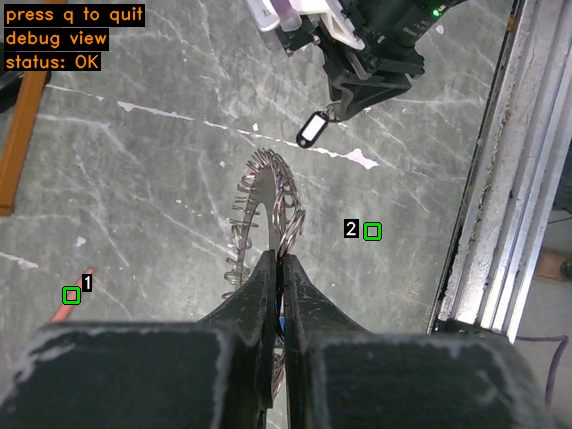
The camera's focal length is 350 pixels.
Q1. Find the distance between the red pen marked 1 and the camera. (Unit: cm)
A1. 42.8

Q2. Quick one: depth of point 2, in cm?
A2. 40.9

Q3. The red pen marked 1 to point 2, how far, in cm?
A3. 37.4

